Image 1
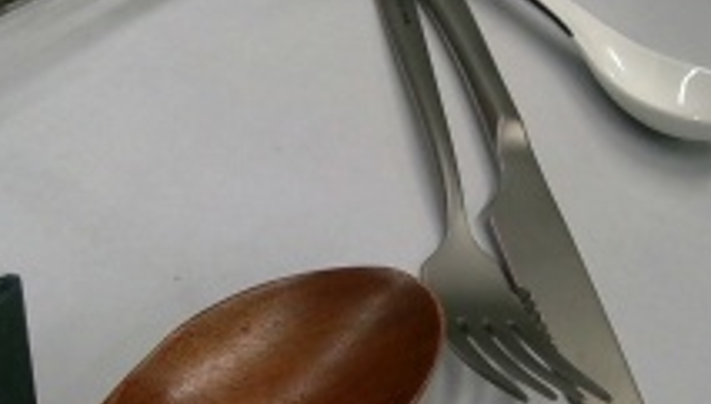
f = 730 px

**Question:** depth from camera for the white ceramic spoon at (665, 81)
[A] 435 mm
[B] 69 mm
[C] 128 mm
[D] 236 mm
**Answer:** [D]

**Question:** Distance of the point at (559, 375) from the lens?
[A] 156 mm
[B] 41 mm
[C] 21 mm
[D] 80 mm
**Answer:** [A]

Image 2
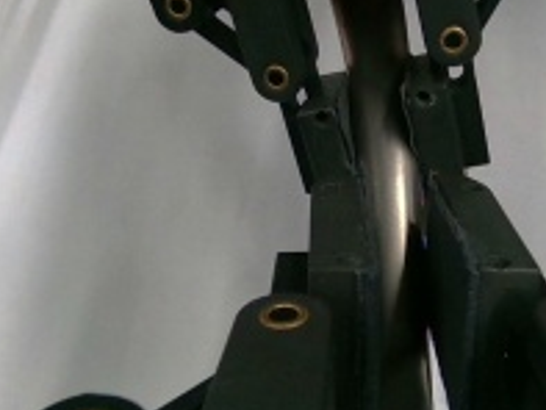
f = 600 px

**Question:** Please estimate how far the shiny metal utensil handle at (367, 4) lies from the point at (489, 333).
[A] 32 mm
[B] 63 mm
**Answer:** [B]

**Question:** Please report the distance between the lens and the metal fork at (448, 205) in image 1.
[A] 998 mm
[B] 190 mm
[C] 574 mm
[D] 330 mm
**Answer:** [B]

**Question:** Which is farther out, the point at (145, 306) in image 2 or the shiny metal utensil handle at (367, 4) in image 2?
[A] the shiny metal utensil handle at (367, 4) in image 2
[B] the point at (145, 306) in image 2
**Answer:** [B]

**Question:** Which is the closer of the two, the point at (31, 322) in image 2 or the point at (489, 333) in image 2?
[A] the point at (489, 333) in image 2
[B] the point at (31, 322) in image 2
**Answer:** [A]

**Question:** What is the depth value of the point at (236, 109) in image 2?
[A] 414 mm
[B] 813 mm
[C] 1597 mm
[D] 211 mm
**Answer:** [D]

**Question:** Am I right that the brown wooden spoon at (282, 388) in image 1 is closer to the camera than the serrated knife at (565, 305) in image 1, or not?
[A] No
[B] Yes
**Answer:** [B]

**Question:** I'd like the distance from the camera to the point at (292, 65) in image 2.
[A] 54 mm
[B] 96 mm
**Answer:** [B]

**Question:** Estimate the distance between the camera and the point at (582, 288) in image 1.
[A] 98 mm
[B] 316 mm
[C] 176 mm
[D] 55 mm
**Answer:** [C]

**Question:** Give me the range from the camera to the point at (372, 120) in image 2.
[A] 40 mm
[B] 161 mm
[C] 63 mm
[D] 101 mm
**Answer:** [D]

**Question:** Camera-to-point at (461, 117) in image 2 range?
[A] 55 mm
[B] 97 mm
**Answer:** [B]

